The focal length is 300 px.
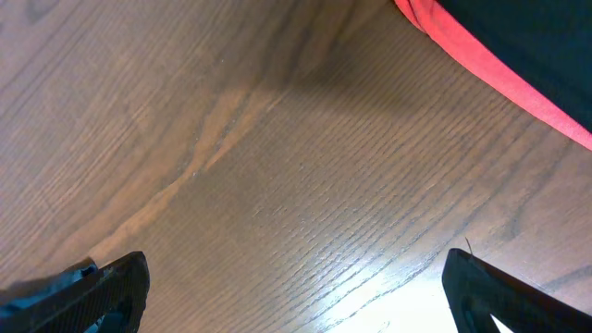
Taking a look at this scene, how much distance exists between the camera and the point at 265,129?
0.798 ft

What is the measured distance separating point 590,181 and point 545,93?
62 millimetres

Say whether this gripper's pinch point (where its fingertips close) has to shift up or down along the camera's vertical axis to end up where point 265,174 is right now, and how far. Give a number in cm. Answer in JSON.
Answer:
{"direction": "up", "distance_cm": 2.7}

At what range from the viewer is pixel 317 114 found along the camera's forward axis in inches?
9.10

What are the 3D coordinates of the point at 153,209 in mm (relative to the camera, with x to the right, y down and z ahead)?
(-130, 41, 276)

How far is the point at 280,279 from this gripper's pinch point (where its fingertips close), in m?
0.161

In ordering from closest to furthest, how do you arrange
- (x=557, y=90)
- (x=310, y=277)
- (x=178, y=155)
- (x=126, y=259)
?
(x=126, y=259)
(x=557, y=90)
(x=310, y=277)
(x=178, y=155)

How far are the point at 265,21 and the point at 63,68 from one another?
21.9 centimetres

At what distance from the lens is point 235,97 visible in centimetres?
24.9

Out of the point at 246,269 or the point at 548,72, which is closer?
the point at 548,72

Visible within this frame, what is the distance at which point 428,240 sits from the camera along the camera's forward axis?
0.213 m

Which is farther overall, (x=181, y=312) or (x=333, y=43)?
(x=181, y=312)

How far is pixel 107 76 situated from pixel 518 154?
0.347 m

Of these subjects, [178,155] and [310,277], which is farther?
[178,155]

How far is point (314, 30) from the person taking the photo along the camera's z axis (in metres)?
0.229

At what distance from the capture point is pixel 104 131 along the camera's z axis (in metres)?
0.289

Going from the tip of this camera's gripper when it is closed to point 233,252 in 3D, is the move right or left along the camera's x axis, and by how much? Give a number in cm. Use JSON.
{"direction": "left", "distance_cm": 5.1}

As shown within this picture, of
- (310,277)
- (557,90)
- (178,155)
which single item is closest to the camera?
(557,90)

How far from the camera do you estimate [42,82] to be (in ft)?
1.011

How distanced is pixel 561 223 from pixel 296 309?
0.637 ft

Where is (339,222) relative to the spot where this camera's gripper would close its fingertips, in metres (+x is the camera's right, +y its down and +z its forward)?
(0.036, 0.009, 0.135)

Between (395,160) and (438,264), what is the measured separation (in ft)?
0.260

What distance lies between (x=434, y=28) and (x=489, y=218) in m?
0.133

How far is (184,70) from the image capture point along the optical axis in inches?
10.31

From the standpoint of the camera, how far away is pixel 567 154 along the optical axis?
18.9 centimetres

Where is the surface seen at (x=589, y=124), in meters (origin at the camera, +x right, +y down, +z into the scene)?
(0.177, -0.024, 0.177)

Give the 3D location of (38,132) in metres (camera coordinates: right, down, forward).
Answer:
(-0.268, -0.034, 0.312)
